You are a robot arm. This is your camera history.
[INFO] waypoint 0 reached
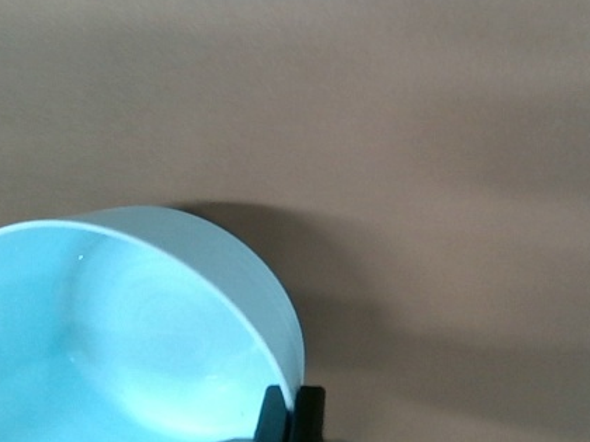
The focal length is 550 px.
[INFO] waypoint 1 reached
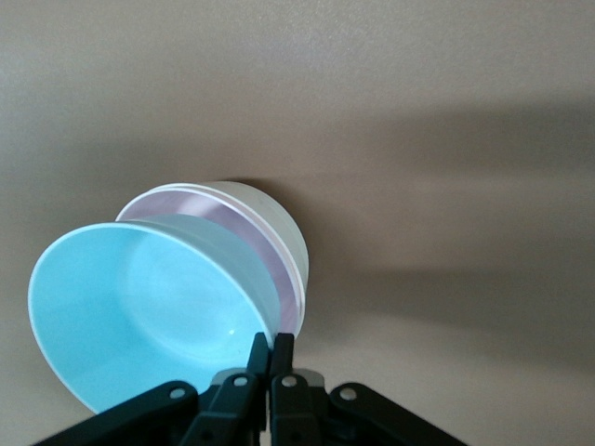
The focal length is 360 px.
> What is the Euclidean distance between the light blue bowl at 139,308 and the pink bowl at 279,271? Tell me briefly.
They're about 3.2 in apart.
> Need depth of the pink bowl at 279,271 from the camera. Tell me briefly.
Roughly 7.1 in from the viewpoint.
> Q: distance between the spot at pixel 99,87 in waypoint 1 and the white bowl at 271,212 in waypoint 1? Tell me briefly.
The distance is about 5.7 in.
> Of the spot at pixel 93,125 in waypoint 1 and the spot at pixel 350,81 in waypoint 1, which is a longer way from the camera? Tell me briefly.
The spot at pixel 93,125 in waypoint 1 is further away.
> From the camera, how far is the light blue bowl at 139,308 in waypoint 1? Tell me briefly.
7.7 in or so.
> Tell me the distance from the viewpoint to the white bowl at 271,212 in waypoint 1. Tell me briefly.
8.0 in or so.
